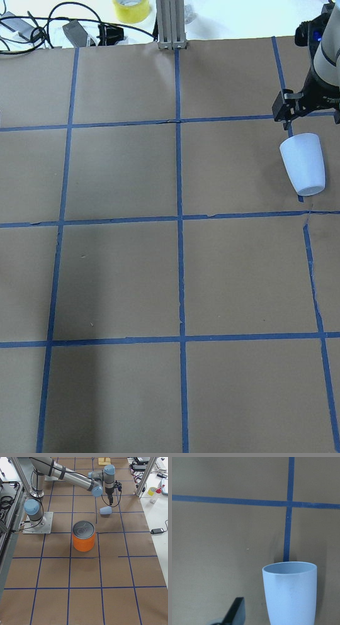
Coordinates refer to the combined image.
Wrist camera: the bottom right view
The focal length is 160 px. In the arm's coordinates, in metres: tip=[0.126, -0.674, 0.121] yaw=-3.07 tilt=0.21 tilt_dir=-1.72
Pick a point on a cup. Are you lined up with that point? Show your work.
Cup: pixel (290, 593)
Going straight down, the gripper lands at: (289, 591)
Gap right in the picture ~ 0.001 m
Gap up in the picture ~ -0.003 m
Picture right, in the arm's axes = (cos(yaw), sin(yaw)) = (cos(-3.07), sin(-3.07)) = (-0.997, -0.072)
Picture up, in the arm's axes = (-sin(yaw), cos(yaw)) = (0.072, -0.997)
Move = gap right * picture right + gap up * picture up = 0.001 * (-0.997, -0.072) + (-0.003) * (0.072, -0.997) = (-0.001, 0.003) m
New position = tip + move = (0.126, -0.674) + (-0.001, 0.003) = (0.125, -0.671) m
Distance to move = sqrt((-0.001)**2 + 0.003**2) = 0.003 m
Lined up (within 0.02 m)? 0.003 < 0.02, so yes
